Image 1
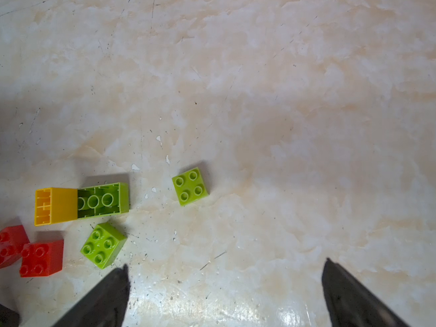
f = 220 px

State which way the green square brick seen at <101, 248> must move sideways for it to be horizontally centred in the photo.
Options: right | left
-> right
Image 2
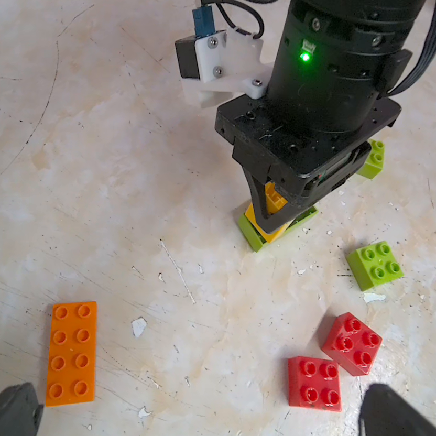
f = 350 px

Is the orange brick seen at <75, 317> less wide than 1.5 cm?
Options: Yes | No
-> No
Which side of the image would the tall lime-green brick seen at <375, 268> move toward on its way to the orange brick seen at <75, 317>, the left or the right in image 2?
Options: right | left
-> left
